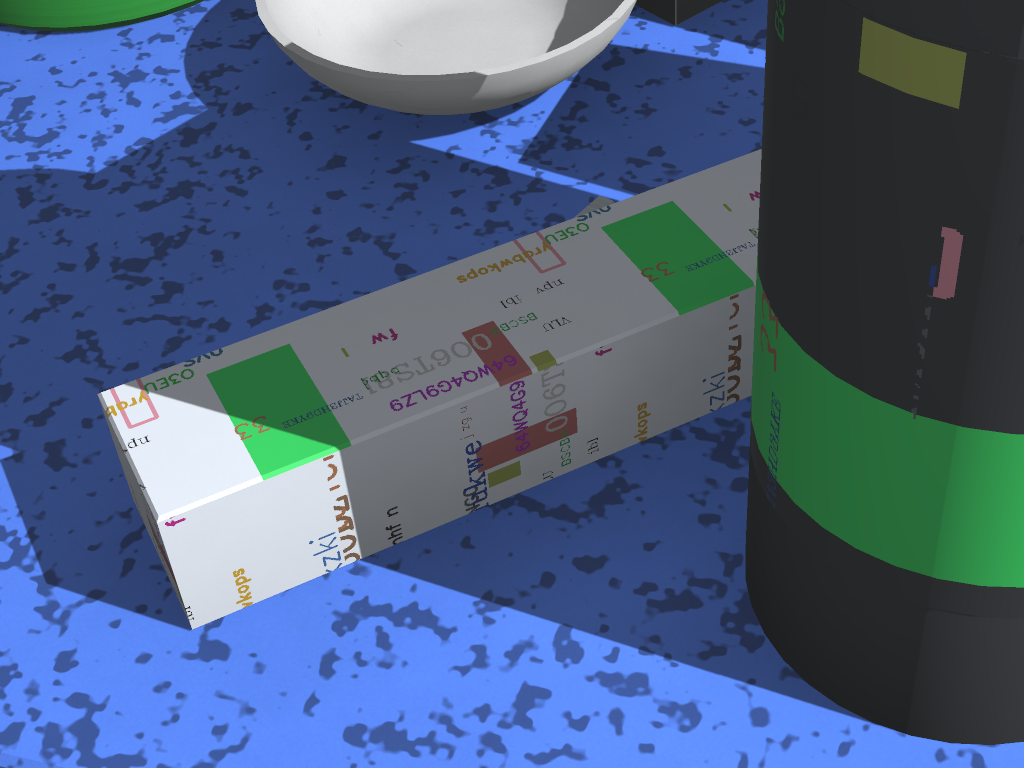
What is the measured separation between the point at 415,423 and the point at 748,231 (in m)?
0.10

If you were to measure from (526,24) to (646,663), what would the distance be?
25.1 centimetres

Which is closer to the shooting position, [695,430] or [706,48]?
[695,430]

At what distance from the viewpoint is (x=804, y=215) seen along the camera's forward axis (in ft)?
0.85

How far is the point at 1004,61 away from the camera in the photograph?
0.22m

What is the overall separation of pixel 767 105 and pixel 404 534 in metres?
0.14

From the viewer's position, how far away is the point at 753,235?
380mm

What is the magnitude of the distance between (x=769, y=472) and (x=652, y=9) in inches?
9.97

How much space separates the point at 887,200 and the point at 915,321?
22 millimetres

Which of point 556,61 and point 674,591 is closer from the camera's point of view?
point 674,591

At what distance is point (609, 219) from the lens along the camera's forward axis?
1.275 feet

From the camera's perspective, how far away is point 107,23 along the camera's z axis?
1.763ft

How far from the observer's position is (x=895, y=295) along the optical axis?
0.25 meters

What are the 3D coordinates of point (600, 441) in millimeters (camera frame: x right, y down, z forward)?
(21, 13, 377)

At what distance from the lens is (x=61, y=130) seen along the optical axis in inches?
19.68

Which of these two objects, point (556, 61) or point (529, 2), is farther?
point (529, 2)

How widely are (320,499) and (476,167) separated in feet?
0.51

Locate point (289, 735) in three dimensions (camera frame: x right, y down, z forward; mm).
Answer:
(-45, 72, 331)

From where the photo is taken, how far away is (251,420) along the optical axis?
347 mm

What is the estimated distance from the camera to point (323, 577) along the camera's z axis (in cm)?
36.1

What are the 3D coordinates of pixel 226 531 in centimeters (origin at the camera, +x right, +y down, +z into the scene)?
(-6.0, 3.1, 33.9)

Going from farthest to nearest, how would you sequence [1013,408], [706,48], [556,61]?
[706,48] > [556,61] > [1013,408]

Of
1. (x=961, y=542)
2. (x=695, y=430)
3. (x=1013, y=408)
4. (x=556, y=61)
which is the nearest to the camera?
(x=1013, y=408)
